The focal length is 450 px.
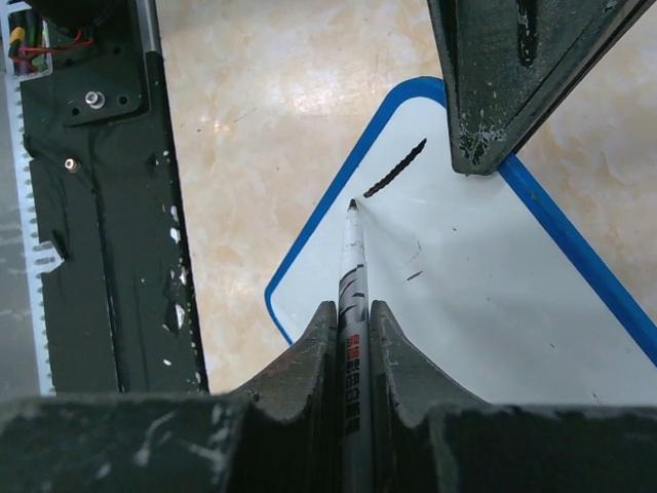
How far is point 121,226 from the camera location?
35.5cm

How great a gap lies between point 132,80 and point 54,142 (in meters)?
0.080

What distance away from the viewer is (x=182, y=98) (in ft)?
1.162

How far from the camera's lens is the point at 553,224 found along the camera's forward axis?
0.414 ft

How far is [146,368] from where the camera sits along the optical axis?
34.4 cm

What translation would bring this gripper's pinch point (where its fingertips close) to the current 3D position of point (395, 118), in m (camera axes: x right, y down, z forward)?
(0.015, -0.068, 0.013)

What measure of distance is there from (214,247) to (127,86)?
0.464 feet

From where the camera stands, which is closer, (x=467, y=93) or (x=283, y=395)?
(x=283, y=395)

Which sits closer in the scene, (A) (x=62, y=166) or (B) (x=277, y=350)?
(B) (x=277, y=350)

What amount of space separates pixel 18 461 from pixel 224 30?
37.0 cm

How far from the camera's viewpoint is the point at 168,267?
1.135ft

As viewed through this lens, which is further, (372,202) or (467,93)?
(372,202)

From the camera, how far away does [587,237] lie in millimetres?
285

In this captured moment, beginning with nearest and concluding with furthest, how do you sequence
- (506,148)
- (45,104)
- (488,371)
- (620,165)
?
(506,148) → (488,371) → (620,165) → (45,104)

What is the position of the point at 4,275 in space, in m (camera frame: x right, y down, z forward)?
(-0.253, 0.023, 0.369)

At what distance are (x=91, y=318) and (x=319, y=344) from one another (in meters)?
0.309

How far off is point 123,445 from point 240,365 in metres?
0.310

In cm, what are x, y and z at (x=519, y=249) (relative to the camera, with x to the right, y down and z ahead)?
(6.3, 0.1, 14.1)

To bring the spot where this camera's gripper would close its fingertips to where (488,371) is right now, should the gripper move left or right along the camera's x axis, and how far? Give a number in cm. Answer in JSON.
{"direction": "right", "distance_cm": 5.3}

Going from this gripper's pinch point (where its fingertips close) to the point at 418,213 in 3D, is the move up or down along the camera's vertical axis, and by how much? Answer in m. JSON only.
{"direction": "up", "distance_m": 0.034}

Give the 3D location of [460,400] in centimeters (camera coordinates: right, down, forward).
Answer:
(2.1, 2.5, 6.9)

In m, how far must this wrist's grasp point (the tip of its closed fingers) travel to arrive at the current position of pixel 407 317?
0.050

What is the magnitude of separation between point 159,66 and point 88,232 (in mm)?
140

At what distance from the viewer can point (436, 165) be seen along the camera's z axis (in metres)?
0.157

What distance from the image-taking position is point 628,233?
279mm

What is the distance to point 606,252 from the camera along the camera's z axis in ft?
0.924

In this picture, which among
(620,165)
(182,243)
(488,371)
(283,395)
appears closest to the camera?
(283,395)
